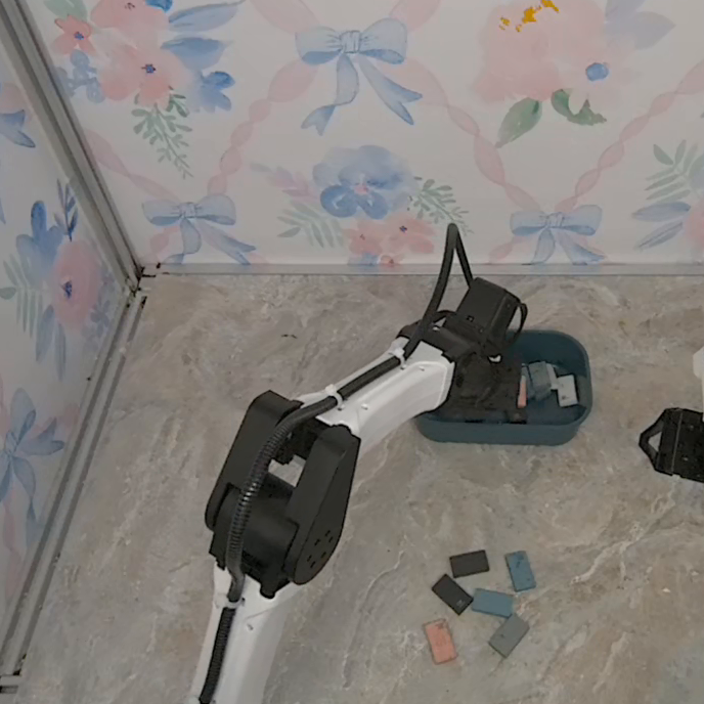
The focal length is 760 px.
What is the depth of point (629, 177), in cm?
112.7
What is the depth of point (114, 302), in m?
1.230
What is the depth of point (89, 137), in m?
1.063
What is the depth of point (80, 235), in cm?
111.7
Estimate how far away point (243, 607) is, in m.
0.594
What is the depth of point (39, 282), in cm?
101.7
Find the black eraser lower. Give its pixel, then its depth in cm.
(448, 588), 90.0 cm
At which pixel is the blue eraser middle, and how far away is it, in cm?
(519, 563), 91.6 cm
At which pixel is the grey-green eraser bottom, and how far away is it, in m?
(508, 638), 0.860 m
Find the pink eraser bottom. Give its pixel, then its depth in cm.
(438, 640), 85.7 cm
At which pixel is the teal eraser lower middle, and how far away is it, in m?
(503, 604), 0.895 m
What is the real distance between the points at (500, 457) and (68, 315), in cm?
64.3
